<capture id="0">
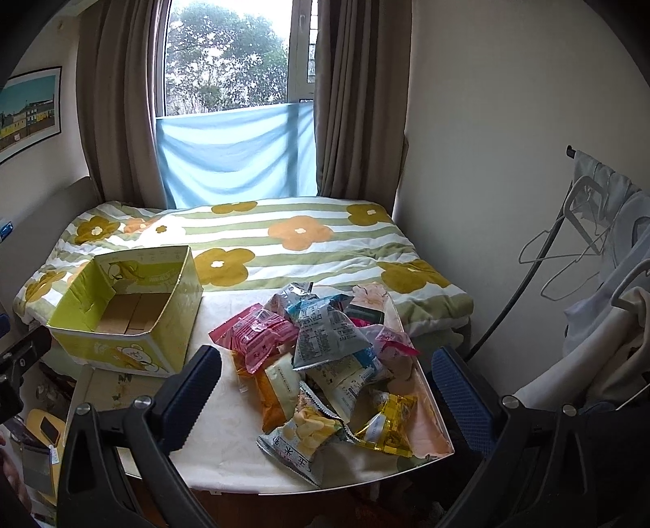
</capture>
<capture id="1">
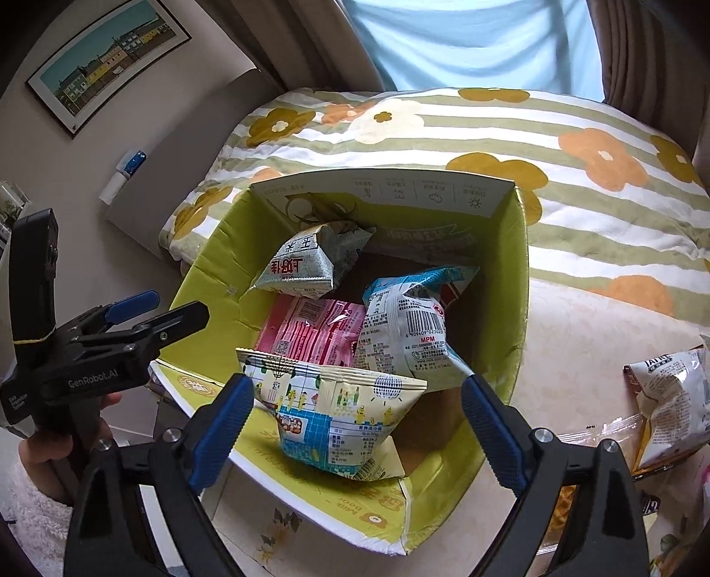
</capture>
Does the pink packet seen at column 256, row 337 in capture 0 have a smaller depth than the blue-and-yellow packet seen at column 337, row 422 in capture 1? no
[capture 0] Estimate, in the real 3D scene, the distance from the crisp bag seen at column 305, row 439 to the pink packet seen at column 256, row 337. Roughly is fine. roughly 6 in
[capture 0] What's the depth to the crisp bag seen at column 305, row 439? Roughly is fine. roughly 9 in
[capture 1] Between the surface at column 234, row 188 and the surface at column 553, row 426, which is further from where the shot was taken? the surface at column 234, row 188
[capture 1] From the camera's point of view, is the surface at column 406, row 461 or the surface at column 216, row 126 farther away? the surface at column 216, row 126
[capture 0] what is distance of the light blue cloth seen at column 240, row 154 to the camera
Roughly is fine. roughly 52 in
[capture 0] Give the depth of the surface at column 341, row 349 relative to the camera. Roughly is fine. roughly 13 in
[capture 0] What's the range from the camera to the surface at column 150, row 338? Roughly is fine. roughly 11 in
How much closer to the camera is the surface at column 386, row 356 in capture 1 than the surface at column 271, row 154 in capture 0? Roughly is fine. 47 in
